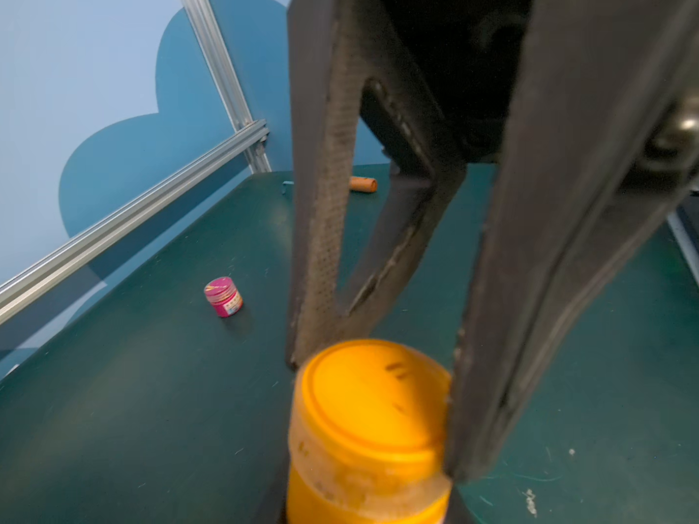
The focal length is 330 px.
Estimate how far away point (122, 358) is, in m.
0.371
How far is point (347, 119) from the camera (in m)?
0.073
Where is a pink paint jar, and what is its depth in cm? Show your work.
Pixel: (221, 291)
Edges: (213, 280), (233, 313)
Span in pixels = sqrt((233 - 213)**2 + (313 - 280)**2) = 39 px
Real span ~ 4.2 cm
Depth = focal length * real span / span in pixels = 330 * 4.2 / 39 = 35.5 cm
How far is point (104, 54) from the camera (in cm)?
49.3
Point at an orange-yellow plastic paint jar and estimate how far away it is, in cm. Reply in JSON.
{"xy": [372, 390], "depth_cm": 6.6}
